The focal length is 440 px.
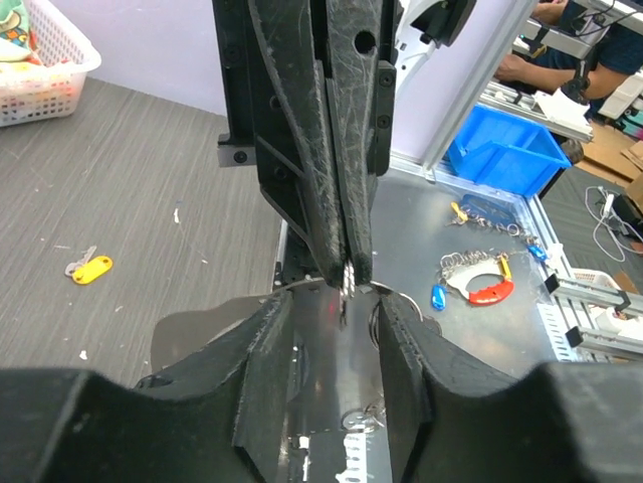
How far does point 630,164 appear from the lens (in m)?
3.669

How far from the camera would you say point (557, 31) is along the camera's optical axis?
2.733 feet

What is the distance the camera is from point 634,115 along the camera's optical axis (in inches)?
162.32

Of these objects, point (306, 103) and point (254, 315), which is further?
point (306, 103)

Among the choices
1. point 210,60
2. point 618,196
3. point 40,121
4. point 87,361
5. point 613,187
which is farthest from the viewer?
point 613,187

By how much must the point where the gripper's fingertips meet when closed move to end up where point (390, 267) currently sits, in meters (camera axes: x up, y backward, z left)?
(-0.023, -0.550, -0.108)

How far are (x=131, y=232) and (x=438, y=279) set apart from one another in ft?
1.548

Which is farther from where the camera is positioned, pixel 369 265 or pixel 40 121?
pixel 40 121

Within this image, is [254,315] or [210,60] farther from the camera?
[210,60]

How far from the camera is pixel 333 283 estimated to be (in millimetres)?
135

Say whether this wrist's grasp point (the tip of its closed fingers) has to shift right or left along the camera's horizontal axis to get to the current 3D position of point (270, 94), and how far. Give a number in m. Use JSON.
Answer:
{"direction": "left", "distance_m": 0.024}

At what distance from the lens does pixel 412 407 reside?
7.6 centimetres

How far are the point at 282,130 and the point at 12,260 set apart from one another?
0.488 m

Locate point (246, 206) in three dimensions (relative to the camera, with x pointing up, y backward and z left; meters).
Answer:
(0.055, -0.693, 0.117)

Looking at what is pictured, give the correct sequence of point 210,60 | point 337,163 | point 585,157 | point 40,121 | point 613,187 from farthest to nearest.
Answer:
1. point 585,157
2. point 613,187
3. point 210,60
4. point 40,121
5. point 337,163

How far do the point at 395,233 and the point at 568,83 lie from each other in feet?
3.306

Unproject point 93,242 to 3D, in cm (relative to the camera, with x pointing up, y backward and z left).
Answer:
(-0.1, -56.5, 29.0)

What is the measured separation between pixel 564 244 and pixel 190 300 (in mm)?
2487

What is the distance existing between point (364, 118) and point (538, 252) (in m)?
0.816

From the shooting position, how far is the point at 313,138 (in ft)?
0.455

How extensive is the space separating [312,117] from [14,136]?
677 millimetres

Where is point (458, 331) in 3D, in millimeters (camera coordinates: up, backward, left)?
(-137, -651, -209)

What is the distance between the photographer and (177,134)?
0.758 metres

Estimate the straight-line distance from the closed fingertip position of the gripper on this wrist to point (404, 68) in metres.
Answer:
0.435

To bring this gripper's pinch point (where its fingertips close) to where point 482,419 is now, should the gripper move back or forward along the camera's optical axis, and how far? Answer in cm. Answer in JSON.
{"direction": "back", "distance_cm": 10.2}

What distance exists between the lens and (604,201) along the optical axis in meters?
3.017

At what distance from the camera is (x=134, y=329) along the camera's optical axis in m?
0.505
